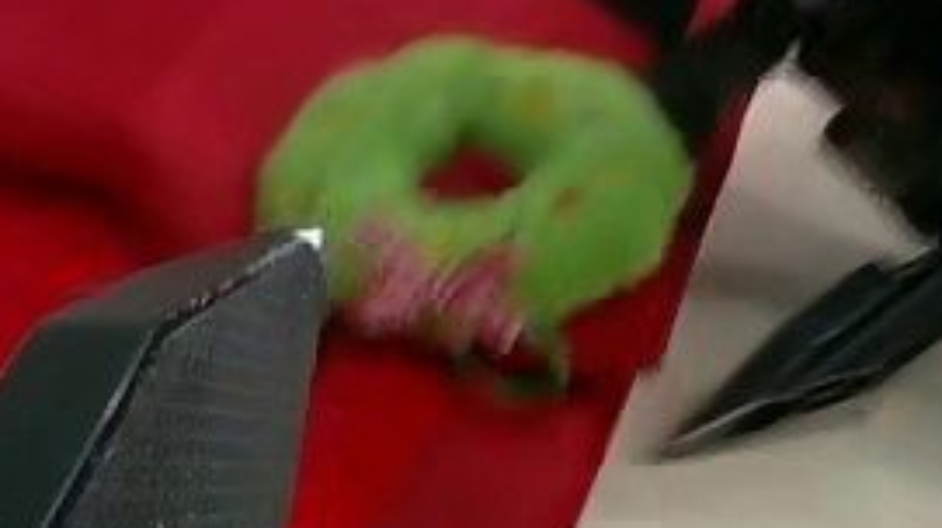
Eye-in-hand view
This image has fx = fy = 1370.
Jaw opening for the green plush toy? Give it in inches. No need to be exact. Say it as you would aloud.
three inches
